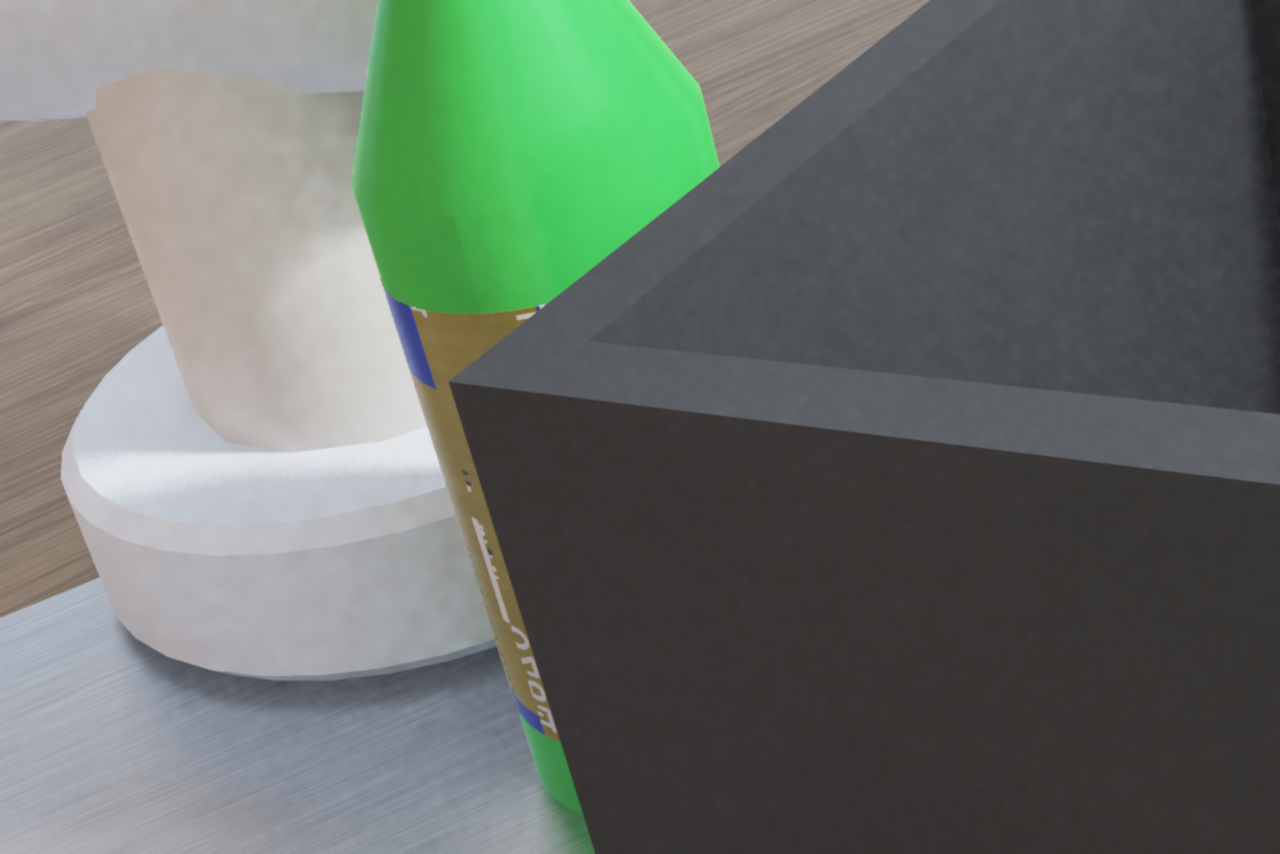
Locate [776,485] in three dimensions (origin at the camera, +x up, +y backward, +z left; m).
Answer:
(-0.006, -0.255, -0.014)

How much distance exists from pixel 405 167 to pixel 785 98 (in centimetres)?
33.5

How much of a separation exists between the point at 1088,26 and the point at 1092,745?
0.492ft

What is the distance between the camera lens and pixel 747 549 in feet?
0.86

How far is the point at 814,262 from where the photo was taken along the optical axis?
313 mm

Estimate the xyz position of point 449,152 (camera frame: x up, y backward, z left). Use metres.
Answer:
(0.039, -0.348, 0.027)

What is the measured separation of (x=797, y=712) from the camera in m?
0.27

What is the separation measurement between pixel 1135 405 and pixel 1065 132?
0.13m

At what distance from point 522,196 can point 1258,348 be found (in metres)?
0.15

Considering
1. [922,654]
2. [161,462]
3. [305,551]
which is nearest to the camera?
[922,654]

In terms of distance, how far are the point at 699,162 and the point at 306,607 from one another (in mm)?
132

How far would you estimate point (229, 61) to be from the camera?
1.395 ft

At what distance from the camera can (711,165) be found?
366 millimetres

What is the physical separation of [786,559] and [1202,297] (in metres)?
0.17

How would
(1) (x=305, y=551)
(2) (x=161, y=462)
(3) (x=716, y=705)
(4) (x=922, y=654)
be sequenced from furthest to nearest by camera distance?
1. (2) (x=161, y=462)
2. (1) (x=305, y=551)
3. (3) (x=716, y=705)
4. (4) (x=922, y=654)

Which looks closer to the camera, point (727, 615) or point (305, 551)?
point (727, 615)

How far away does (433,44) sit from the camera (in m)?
0.35

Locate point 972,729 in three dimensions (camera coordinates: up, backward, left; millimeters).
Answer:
(-32, -257, -35)

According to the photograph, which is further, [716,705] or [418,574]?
[418,574]

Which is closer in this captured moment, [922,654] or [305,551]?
[922,654]

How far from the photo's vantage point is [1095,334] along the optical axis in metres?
0.38

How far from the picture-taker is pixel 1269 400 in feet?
1.42

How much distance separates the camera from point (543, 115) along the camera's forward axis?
1.134 feet
